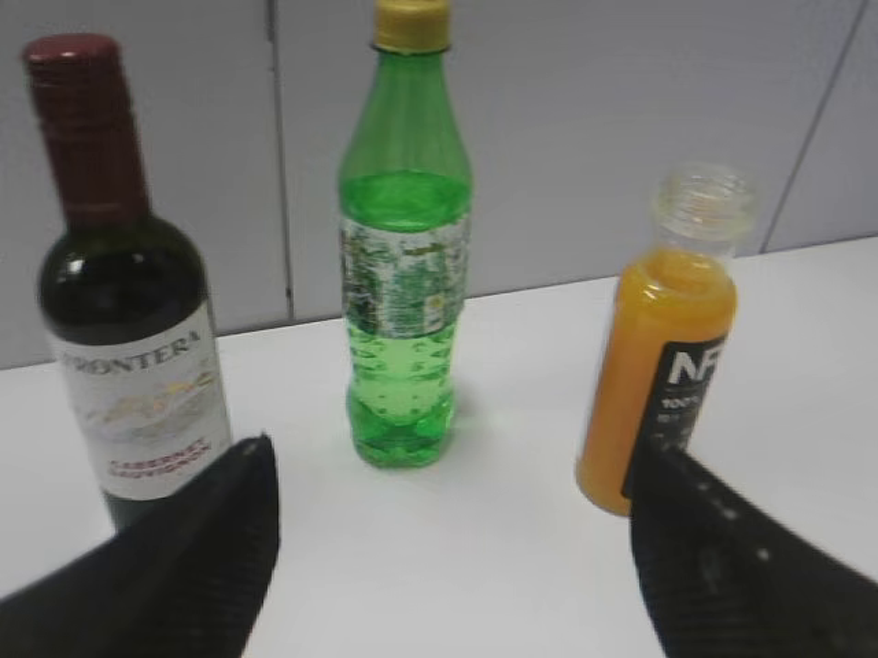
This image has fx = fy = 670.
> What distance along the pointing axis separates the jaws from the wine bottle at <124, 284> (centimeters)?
15.6
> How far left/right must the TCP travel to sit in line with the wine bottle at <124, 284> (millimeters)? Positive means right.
-131
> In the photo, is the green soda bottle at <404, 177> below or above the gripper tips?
above
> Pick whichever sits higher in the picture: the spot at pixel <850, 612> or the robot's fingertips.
the robot's fingertips
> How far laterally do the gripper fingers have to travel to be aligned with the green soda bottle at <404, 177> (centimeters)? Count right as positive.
-2.2
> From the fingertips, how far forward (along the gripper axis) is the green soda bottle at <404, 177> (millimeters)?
216
